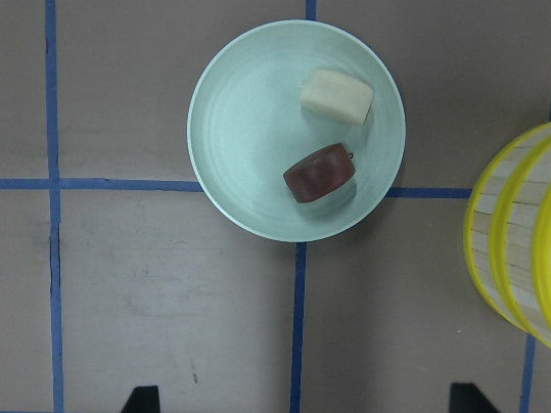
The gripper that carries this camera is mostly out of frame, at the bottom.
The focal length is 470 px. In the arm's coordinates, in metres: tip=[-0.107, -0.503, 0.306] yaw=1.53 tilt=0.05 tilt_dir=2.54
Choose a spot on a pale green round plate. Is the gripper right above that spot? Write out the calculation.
Pale green round plate: at (251, 130)
Going straight down, the gripper lands at: (270, 263)
Gap right in the image ≈ -0.015 m
Gap up in the image ≈ 0.129 m
Image right, in the arm's axes = (cos(yaw), sin(yaw)) = (cos(1.53), sin(1.53)) = (0.041, 0.999)
Image up, in the arm's axes = (-sin(yaw), cos(yaw)) = (-0.999, 0.041)
Move = gap right × image right + gap up × image up = -0.015 × (0.041, 0.999) + 0.129 × (-0.999, 0.041) = (-0.129, -0.010) m
Target = tip + move = (-0.107, -0.503) + (-0.129, -0.010) = (-0.236, -0.513) m
Length of the move = √((-0.129)² + (-0.010)²) = 0.129 m
Lined up (within 0.02 m)? 0.129 ≥ 0.02, so no
